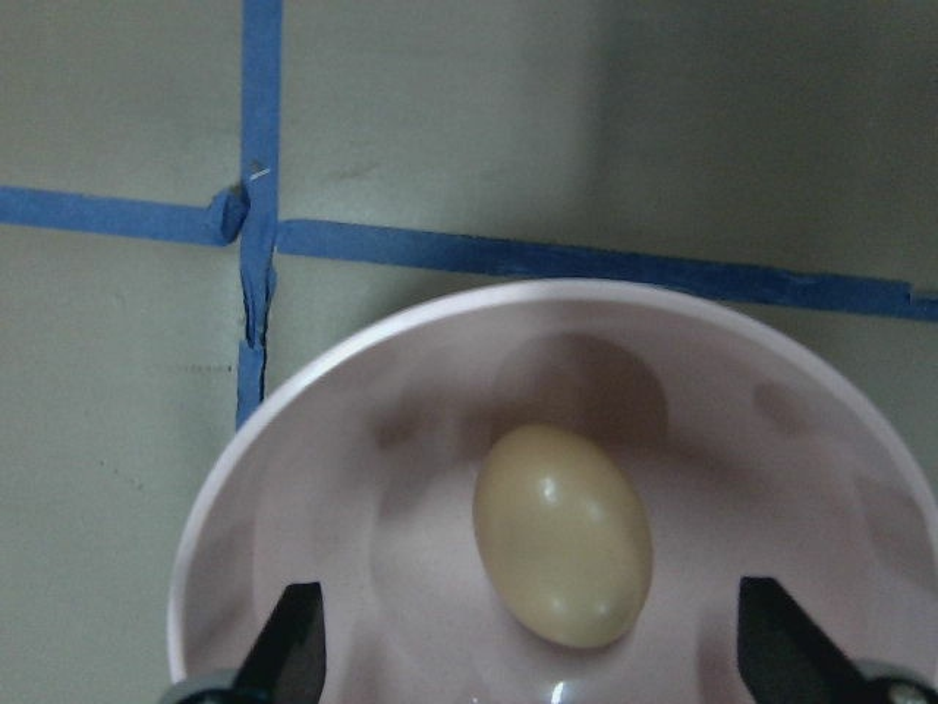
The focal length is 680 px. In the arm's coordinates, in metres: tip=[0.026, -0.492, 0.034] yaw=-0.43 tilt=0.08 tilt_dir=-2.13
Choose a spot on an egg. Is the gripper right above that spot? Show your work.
Egg: at (559, 514)
Going straight down, the gripper lands at: (525, 593)
Offset right in the picture ~ 0.009 m
Offset up in the picture ~ 0.019 m
Picture right, in the arm's axes = (cos(yaw), sin(yaw)) = (cos(-0.43), sin(-0.43)) = (0.909, -0.417)
Picture up, in the arm's axes = (-sin(yaw), cos(yaw)) = (0.417, 0.909)
Move = offset right * picture right + offset up * picture up = 0.009 * (0.909, -0.417) + 0.019 * (0.417, 0.909) = (0.016, 0.014) m
New position = tip + move = (0.026, -0.492) + (0.016, 0.014) = (0.042, -0.478) m
Length of the move = sqrt(0.016**2 + 0.014**2) = 0.021 m
Lined up (within 0.02 m)? 0.021 >= 0.02, so no
